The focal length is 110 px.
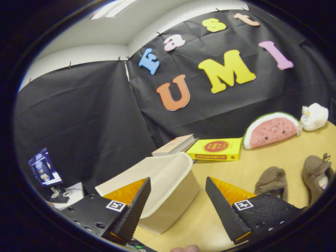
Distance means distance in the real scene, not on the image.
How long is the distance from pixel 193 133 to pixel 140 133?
54.7cm

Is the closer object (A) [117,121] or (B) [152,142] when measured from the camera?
(A) [117,121]

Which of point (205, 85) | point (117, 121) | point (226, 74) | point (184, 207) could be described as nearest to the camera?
point (184, 207)

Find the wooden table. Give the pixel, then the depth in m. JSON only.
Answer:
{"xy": [269, 157], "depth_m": 0.283}

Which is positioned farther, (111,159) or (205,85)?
(111,159)

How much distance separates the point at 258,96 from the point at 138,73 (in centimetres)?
124.3

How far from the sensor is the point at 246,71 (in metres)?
0.552

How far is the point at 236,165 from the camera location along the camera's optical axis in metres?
0.381

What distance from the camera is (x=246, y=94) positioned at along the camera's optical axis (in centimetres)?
60.8

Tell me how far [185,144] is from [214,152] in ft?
0.780

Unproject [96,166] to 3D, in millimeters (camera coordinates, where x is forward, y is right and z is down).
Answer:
(815, -679, 411)

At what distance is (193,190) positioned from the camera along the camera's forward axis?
29.3cm

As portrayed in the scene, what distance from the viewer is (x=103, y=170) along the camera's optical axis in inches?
33.10

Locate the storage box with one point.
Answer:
(164, 185)

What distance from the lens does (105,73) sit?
1.013 metres

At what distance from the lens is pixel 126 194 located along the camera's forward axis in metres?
0.091

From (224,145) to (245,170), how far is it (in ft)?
0.678

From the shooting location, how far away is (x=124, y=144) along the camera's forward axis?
1.024m

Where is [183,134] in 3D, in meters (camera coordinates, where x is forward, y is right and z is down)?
(1.000, 0.141, 0.088)
